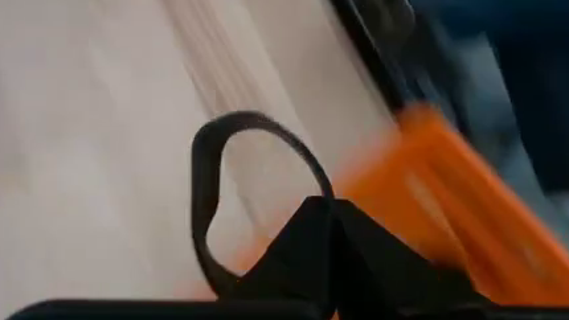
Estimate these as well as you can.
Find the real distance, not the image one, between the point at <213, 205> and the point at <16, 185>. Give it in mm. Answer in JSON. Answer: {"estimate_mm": 113}
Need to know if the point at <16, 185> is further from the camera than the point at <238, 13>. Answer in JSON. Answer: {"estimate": false}
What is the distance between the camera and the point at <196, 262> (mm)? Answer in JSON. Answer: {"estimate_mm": 241}
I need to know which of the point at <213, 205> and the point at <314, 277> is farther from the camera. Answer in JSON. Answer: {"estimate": "point at <213, 205>"}
